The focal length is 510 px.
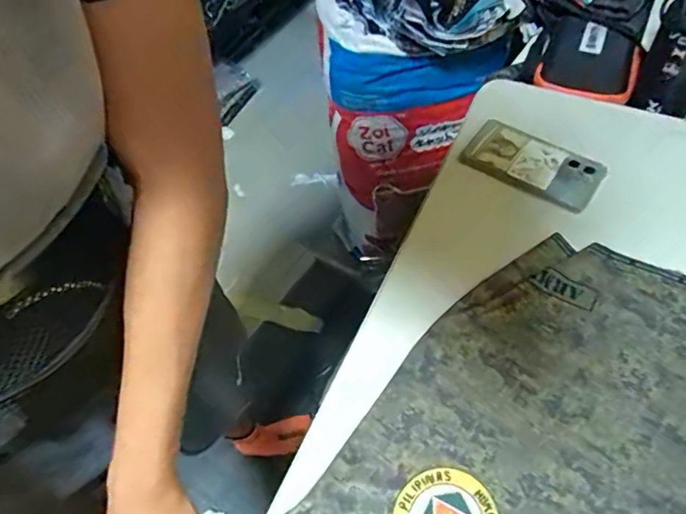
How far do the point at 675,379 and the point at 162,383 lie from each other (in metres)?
0.480

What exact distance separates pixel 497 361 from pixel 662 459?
6.78 inches

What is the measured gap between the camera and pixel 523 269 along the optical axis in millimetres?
562

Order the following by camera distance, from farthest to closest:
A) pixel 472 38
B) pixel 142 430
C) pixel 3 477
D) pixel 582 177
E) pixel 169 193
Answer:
pixel 472 38
pixel 582 177
pixel 3 477
pixel 142 430
pixel 169 193

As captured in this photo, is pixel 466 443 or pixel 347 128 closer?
pixel 466 443

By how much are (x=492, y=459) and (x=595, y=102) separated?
55.3cm

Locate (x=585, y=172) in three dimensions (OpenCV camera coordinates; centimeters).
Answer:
(30.2, -10.4, 62.7)

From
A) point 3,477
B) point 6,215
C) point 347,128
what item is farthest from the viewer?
point 347,128

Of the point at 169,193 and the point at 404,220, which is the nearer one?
the point at 169,193

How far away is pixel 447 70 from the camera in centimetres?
101.0

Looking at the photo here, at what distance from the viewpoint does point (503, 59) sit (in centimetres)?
104.6

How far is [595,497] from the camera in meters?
0.429

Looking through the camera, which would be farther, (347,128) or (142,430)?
(347,128)

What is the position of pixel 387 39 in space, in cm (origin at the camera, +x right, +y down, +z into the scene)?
(8.2, -37.8, 93.1)

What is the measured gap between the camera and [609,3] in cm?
79.2

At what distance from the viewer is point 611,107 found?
72.3cm

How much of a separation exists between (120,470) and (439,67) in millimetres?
887

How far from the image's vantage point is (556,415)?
1.559ft

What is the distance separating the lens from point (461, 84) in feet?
3.242

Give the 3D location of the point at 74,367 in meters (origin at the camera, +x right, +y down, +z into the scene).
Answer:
(-0.204, 0.086, 0.401)

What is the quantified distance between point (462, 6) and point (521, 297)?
484mm

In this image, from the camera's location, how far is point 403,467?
1.522ft

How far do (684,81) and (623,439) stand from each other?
1.684ft
